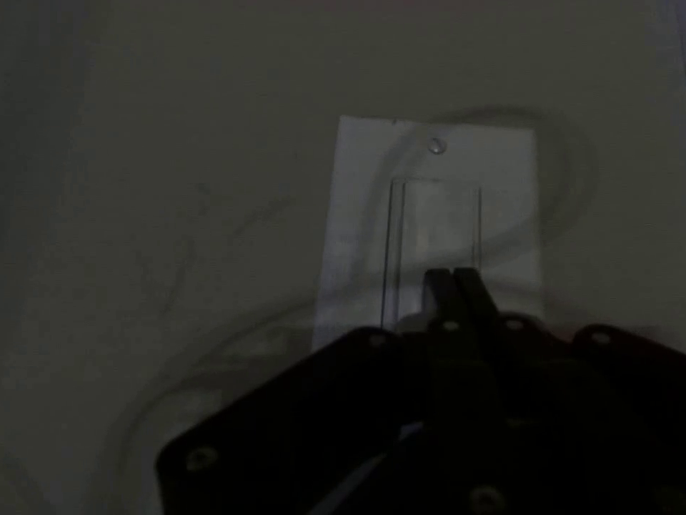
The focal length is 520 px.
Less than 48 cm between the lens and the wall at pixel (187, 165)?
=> yes
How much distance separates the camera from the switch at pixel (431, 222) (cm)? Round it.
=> 20
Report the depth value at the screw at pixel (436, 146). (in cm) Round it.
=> 21
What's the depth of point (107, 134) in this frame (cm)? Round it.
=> 22
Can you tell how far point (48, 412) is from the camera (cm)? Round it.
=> 18
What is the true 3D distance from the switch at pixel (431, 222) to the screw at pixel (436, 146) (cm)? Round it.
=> 3
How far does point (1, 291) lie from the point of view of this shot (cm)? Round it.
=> 20
